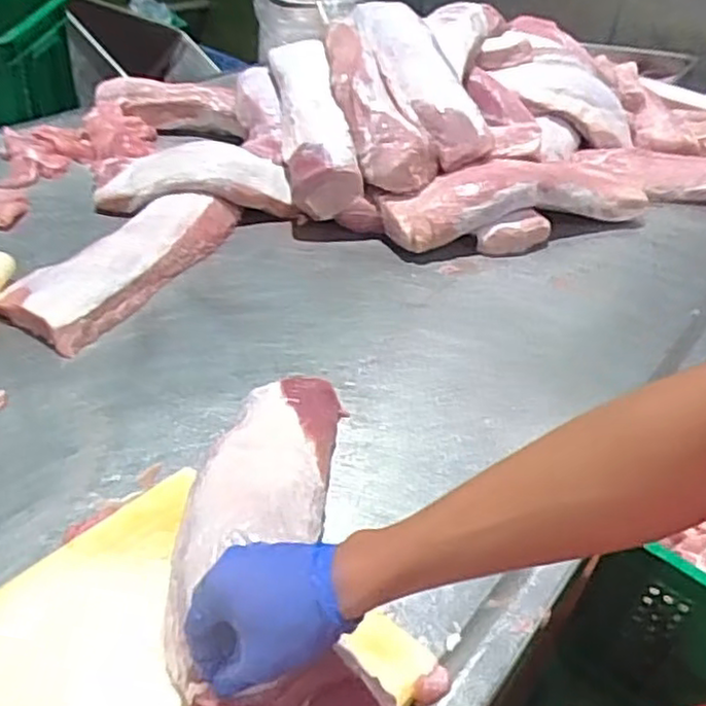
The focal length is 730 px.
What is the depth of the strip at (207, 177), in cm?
114.8
